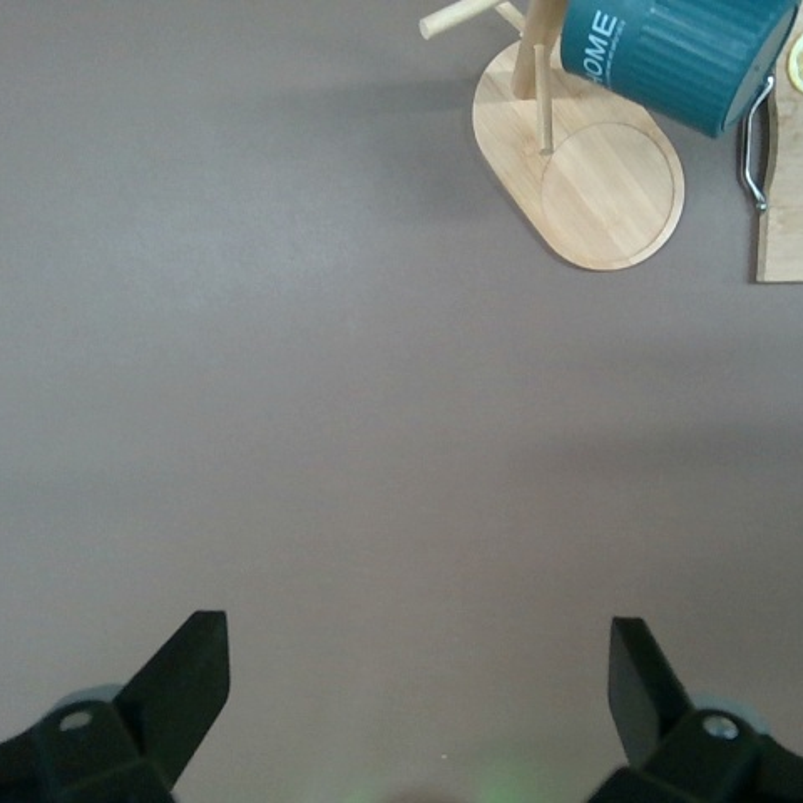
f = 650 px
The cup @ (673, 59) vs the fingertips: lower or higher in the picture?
Higher
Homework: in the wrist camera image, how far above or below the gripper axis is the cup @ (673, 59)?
Up 22.2 cm
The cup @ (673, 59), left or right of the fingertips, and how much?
Right 11.6 cm
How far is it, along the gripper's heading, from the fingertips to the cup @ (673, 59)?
~17.6 cm
